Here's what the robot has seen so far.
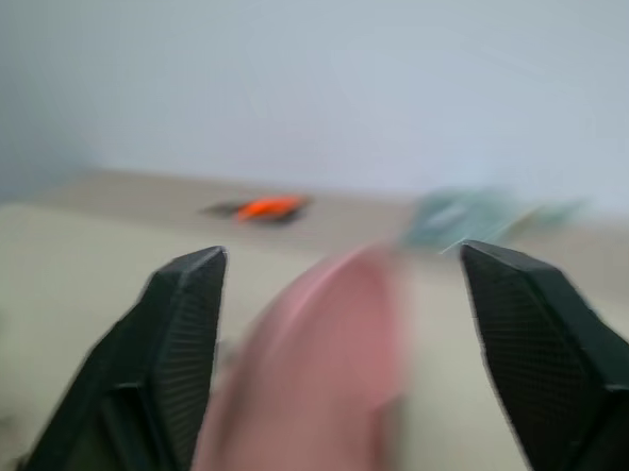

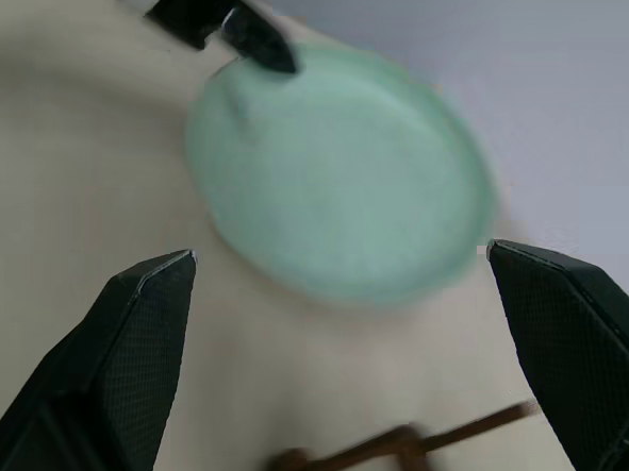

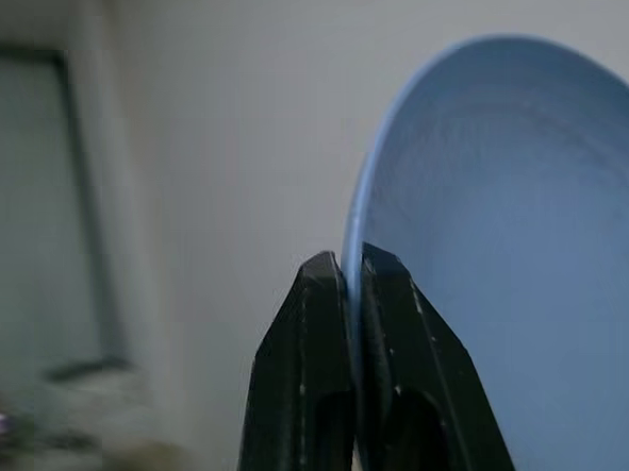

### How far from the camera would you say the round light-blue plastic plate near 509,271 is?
13.8 centimeters

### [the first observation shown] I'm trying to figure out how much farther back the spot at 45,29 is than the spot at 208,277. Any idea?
70.8 centimeters

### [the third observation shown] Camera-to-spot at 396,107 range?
10.2 centimeters

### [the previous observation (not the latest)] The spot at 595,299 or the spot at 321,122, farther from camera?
the spot at 321,122

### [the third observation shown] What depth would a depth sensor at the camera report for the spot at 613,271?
16.1 centimeters

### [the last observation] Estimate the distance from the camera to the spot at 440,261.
12.6 centimeters

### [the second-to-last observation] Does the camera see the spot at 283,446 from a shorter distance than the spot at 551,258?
no

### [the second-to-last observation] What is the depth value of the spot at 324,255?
26.6 centimeters

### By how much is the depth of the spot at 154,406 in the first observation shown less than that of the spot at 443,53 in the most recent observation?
5.6 centimeters

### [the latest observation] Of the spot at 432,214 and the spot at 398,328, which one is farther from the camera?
the spot at 432,214

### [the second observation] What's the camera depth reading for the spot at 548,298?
7.9 centimeters

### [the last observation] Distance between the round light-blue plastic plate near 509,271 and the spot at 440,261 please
2.9 centimeters

